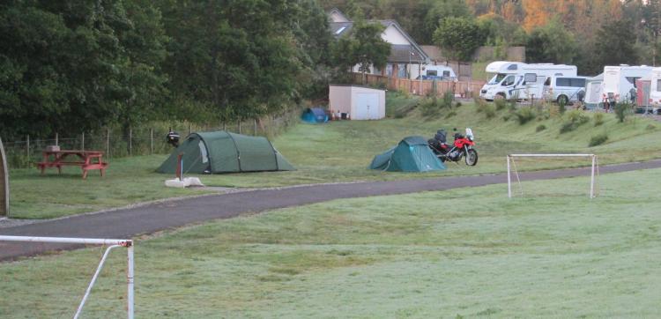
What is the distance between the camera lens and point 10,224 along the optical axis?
60.3ft

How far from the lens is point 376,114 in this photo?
7544cm

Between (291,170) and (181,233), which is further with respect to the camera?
(291,170)

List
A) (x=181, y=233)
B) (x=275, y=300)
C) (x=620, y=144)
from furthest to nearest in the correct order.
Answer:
(x=620, y=144)
(x=181, y=233)
(x=275, y=300)

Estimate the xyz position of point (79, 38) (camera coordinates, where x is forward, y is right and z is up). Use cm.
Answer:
(3155, -850, 411)

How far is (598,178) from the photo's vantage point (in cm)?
2878

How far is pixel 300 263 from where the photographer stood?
15.4 meters

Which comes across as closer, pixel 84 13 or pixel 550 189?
pixel 550 189

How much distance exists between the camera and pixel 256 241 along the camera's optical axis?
704 inches

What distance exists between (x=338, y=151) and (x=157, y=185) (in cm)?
1993

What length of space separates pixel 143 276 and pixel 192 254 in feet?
8.04

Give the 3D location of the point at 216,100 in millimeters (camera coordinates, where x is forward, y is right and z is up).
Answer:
(51781, -6350, 3261)

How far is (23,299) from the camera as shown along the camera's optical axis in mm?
11312

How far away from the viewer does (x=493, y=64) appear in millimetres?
67812

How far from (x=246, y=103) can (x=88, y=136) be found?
17.2 m

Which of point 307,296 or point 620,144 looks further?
point 620,144

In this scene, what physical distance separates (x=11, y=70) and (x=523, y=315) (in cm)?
2406

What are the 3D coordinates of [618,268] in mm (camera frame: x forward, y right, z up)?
(12367, 3824, -1446)

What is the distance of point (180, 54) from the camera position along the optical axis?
162 feet

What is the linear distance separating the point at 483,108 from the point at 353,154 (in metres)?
23.4

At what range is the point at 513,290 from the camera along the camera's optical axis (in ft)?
36.9

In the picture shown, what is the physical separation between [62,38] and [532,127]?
32.2 m

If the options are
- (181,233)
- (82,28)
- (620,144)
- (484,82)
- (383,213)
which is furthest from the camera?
(484,82)
